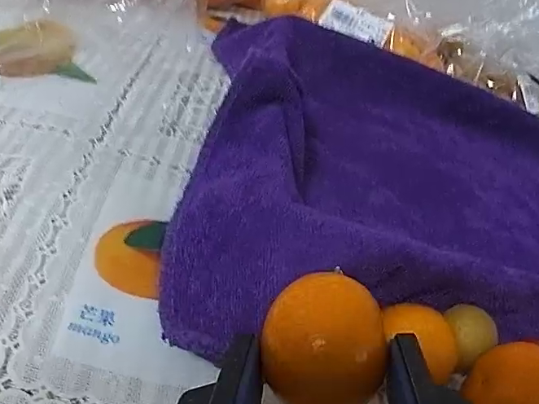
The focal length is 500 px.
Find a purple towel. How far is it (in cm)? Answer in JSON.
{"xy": [347, 156], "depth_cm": 27.4}
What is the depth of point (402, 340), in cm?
11.5
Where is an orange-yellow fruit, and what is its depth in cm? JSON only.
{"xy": [324, 332], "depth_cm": 11.2}
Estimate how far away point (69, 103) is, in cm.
21.9
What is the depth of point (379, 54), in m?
0.34
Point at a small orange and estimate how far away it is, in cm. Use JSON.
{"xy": [519, 388], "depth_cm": 15.1}
